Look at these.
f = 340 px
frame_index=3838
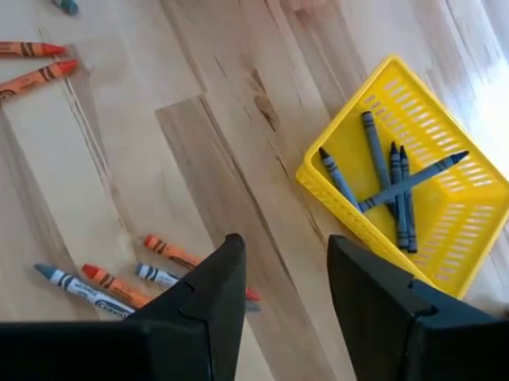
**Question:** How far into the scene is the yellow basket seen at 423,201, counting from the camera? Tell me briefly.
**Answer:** About 304 mm.

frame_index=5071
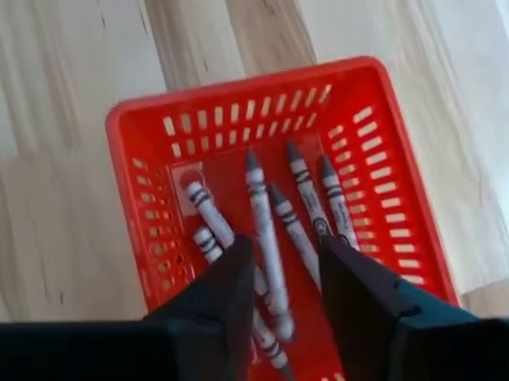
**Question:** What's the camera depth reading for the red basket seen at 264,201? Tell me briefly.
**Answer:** It's about 176 mm away.

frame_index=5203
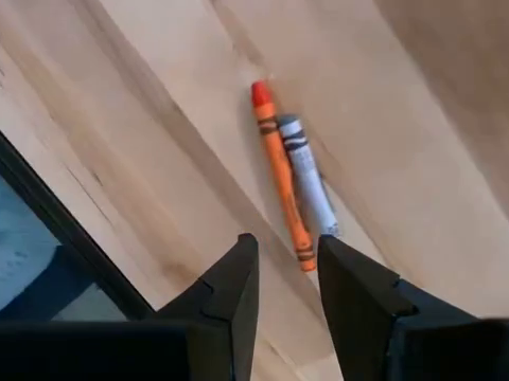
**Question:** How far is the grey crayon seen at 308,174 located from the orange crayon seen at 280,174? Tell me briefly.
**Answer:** Just about 12 mm.

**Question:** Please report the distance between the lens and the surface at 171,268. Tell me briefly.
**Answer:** Around 191 mm.

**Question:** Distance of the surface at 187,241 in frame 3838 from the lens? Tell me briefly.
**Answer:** 247 mm or so.

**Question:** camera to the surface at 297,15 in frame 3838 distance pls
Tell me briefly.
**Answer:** Around 291 mm.

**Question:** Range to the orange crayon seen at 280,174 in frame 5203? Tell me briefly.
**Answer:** Approximately 149 mm.

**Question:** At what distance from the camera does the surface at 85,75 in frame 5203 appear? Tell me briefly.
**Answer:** I'd estimate 163 mm.

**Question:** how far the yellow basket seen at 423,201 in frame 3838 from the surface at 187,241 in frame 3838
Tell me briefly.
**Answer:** Best guess: 208 mm.

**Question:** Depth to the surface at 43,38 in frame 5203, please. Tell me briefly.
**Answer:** 162 mm, roughly.

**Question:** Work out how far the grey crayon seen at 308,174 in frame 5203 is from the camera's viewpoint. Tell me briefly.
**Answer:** Estimated at 146 mm.

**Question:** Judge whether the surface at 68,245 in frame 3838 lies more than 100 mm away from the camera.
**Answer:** yep

